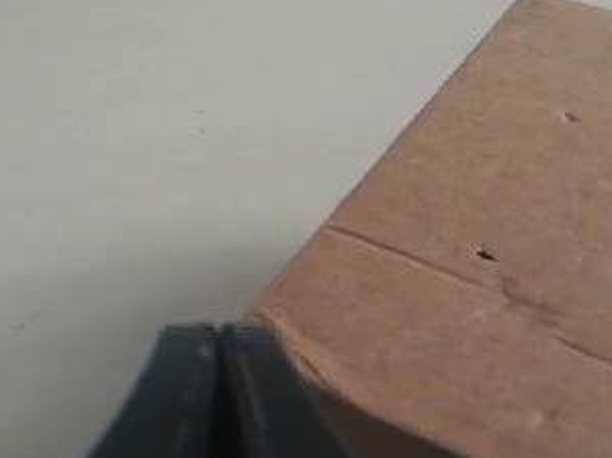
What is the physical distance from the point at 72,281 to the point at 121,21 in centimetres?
20.7

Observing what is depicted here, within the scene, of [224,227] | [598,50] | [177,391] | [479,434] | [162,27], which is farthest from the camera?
[162,27]

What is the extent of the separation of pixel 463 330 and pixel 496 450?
3.0 centimetres

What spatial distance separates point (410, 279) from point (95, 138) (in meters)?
0.270

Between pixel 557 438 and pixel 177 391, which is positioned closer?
pixel 177 391

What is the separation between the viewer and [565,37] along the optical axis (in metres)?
0.313

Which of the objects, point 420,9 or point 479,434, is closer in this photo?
point 479,434

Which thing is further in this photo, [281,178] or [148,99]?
[148,99]

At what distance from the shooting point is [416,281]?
22.5 centimetres

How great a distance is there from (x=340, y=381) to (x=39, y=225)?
244 millimetres

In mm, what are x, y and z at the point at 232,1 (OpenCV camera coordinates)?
(-41, -130, 562)

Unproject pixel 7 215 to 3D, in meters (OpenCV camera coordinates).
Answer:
(-0.126, -0.005, 0.419)

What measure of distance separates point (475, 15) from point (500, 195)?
12.61 inches

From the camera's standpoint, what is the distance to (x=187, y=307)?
38.0cm

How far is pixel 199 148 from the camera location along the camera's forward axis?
456 millimetres

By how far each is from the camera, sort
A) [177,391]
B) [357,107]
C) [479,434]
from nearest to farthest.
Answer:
[177,391] → [479,434] → [357,107]

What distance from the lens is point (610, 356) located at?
211 mm

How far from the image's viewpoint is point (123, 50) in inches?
20.53

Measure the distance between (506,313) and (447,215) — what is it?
33 millimetres

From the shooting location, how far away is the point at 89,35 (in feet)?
1.747

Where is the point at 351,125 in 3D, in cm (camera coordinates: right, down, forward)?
(2.1, -4.8, 47.1)

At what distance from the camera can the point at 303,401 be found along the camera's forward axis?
98 mm

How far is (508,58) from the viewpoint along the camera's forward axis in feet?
0.998
